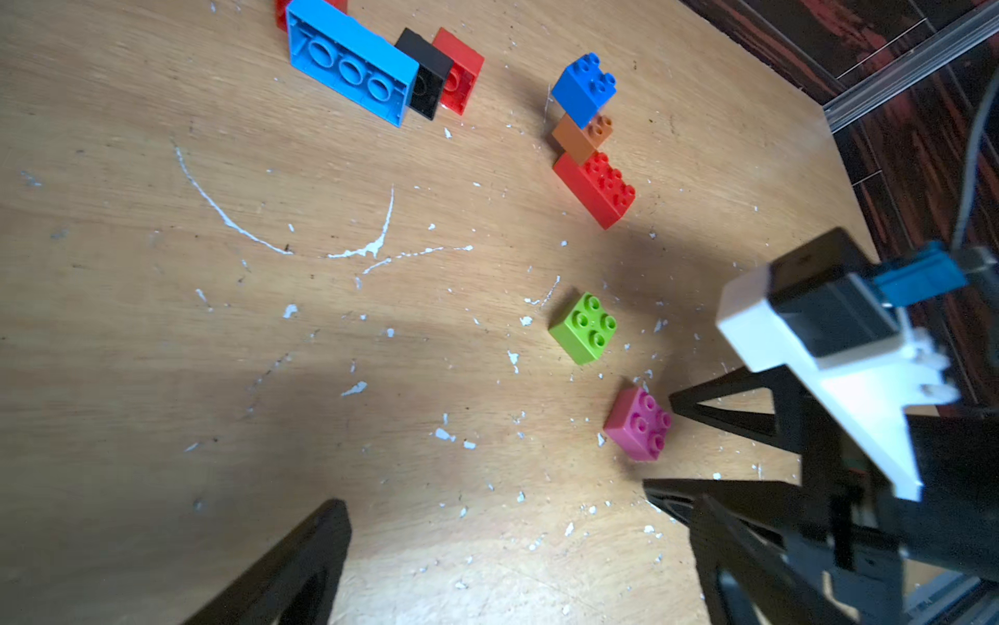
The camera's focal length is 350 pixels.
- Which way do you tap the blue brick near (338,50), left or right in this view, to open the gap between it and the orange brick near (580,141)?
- Left.
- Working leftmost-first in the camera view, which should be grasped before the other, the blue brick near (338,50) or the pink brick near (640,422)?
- The blue brick.
